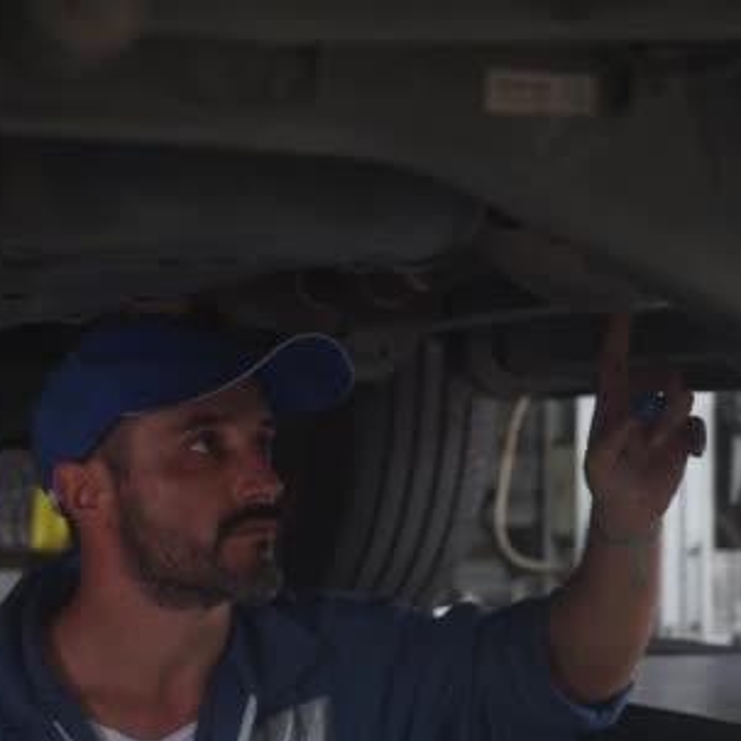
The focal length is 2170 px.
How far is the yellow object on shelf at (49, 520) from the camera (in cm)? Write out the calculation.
Edges: (39, 487), (38, 552)
Physical size ≈ 15.6 cm
Size in the image = √((39 - 38)² + (552 - 487)²) = 65 px
Distance = focal length × physical size / size in the image = 2170 × 15.6 / 65 = 520.8 cm
